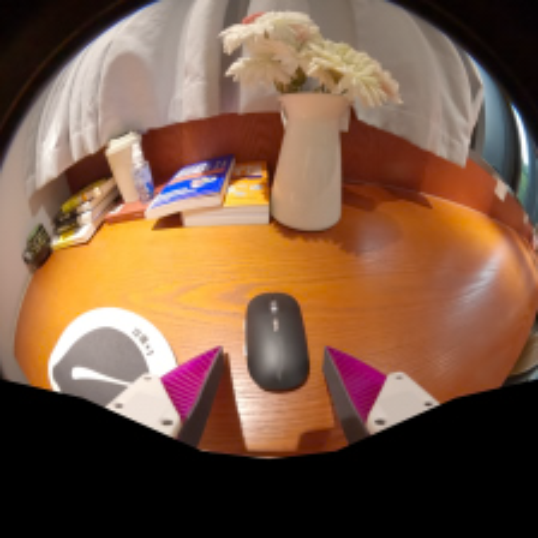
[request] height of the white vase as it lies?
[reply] ~0.209 metres
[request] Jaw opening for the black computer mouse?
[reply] ~0.054 metres
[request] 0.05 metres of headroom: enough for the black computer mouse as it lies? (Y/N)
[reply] Y
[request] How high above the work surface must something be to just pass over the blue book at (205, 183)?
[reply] ~0.062 metres
